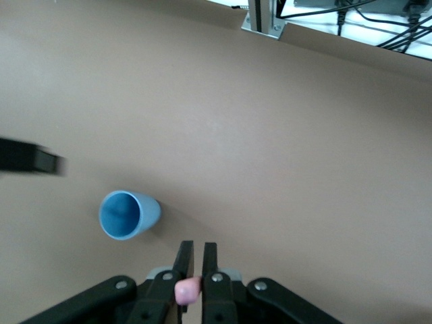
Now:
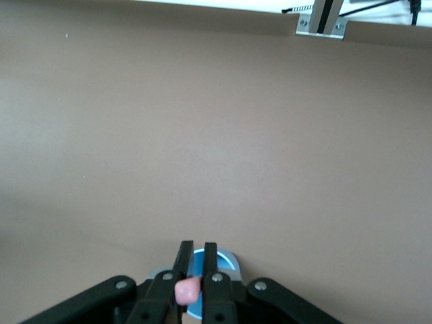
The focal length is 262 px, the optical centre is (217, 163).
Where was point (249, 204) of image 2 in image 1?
[177, 167]
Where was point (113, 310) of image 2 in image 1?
on the gripper
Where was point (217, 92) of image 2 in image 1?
[169, 72]
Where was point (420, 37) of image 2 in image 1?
[341, 47]
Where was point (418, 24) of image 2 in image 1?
[342, 35]
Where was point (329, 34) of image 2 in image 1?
[267, 33]
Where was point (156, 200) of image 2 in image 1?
[110, 154]
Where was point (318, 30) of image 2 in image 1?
[257, 28]
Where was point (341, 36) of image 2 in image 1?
[277, 37]
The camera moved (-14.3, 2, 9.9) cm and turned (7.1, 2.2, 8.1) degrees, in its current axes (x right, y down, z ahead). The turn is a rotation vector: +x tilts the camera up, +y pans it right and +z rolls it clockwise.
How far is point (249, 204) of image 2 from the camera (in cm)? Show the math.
Match in image 1: (177, 167)
Lens distortion: small
Corrected for the turn = (177, 167) rotated by (-7.1, -2.2, -8.1) degrees = (169, 206)
Disparity in x = 169 - 249 = -80 px
Pixels from centre = 169 - 217 = -48 px
Depth = (focal length * move right - pixels from centre * move ahead) / disparity = (262 * (-14.3) - (-48) * 9.9) / (-80) = (-3746.6 - (-475.2)) / (-80) = -3271.4 / (-80) = 40.9 cm
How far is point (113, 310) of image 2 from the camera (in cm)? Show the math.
Match in image 1: it moves with the camera, so can't triangulate
Depth: about 10.1 cm
